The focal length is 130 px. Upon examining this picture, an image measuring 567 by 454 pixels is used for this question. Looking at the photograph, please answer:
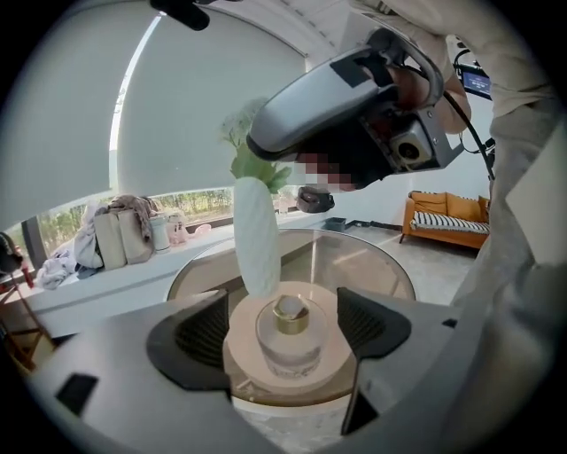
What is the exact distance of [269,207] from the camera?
19.5 cm

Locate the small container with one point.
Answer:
(290, 330)

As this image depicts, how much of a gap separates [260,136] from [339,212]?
1.999m

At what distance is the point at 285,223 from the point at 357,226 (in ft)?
5.609

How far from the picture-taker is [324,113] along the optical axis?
0.244 ft

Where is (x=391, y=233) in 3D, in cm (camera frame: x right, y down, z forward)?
(166.5, 14.0, 177.9)

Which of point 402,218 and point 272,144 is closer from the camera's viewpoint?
point 272,144

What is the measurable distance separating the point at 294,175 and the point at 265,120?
53.14 inches

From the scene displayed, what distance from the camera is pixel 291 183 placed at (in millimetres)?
1339

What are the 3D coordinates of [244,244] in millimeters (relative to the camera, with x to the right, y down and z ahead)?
(-62, 30, 196)

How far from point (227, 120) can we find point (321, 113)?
1085mm

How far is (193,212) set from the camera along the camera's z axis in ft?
2.917

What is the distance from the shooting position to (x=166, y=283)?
541mm

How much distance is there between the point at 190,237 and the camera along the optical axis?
76.6cm

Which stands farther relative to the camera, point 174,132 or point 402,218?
point 402,218

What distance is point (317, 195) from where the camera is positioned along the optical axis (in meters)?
1.253

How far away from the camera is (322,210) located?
1.398 metres

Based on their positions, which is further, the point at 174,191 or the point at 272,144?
the point at 174,191
